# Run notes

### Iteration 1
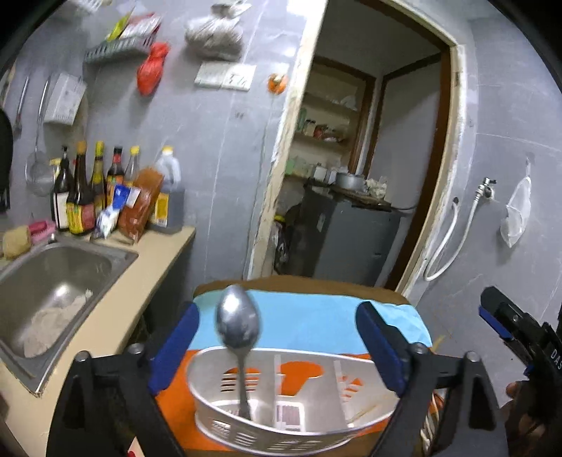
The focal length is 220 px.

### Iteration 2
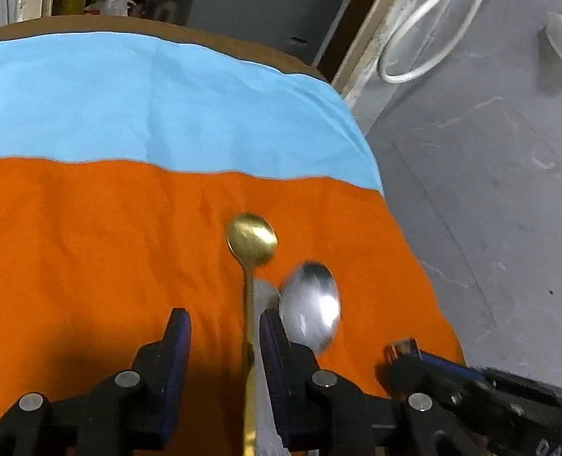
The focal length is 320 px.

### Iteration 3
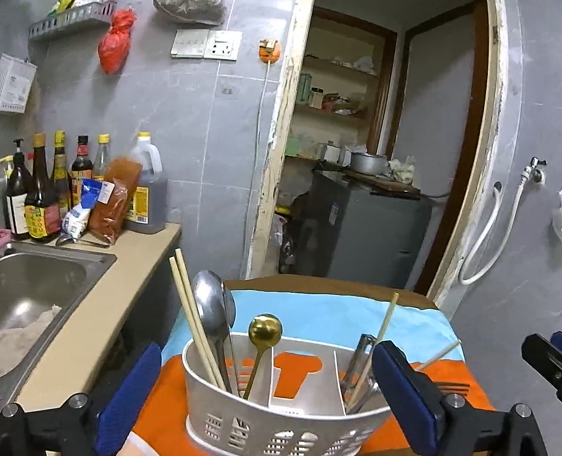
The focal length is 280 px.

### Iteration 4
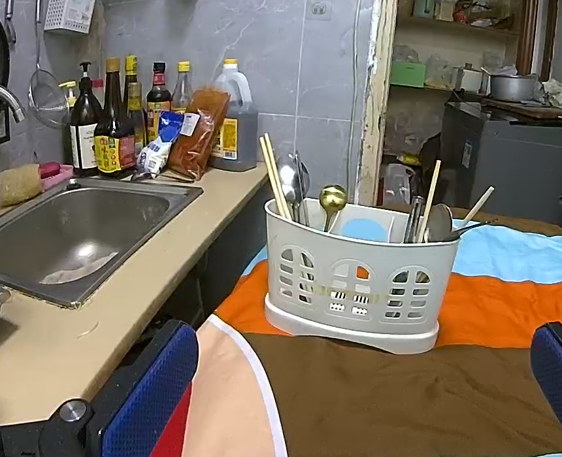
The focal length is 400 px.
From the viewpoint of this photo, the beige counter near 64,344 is 15.0 inches away.
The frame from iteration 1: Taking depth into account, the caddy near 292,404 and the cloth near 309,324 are 6.8 inches apart.
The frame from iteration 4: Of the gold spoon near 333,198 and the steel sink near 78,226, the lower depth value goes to the gold spoon.
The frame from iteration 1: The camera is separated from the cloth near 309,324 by 14.5 inches.
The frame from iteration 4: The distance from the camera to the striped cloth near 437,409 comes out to 12.1 inches.
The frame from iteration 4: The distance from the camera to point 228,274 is 44.9 inches.
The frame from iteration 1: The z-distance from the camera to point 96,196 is 19.0 inches.
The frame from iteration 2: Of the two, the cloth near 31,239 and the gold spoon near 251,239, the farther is the gold spoon.
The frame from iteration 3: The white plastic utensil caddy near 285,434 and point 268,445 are 1.1 inches apart.
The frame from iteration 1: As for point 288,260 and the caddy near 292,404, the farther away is point 288,260.
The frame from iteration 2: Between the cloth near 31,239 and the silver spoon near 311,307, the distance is 5.0 inches.
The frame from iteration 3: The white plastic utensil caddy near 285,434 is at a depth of 6.4 inches.
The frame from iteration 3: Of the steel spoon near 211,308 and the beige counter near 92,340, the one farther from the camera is the beige counter.
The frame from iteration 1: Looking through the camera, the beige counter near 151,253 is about 18.8 inches away.
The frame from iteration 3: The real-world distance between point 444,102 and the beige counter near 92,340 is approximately 66.9 inches.
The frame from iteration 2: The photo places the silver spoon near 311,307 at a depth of 5.6 inches.
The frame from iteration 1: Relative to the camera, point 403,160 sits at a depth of 48.0 inches.
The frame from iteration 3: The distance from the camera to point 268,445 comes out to 6.8 inches.
